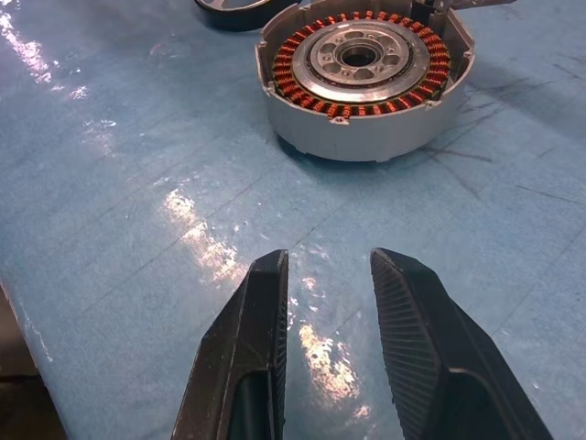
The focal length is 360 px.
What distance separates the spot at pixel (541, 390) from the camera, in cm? Approximately 11.3cm.
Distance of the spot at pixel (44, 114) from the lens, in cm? About 21.3cm from the camera.
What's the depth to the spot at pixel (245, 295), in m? It's roughly 0.076m from the lens.
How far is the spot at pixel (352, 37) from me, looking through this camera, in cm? It's about 17.5cm away.
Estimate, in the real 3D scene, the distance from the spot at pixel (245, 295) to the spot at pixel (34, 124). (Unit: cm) Estimated: 20.6cm.
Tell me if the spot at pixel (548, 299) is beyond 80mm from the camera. yes
